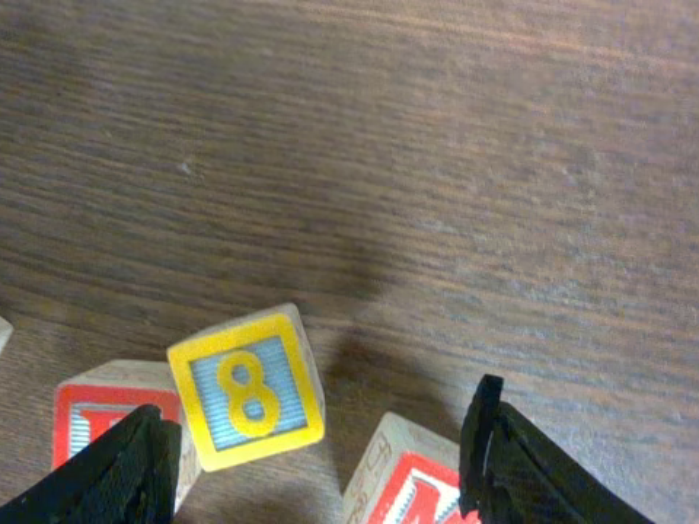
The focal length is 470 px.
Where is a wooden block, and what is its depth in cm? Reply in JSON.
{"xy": [245, 371], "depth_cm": 10.8}
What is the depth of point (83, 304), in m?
0.144
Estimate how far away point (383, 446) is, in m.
0.117
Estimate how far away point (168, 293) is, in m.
0.143
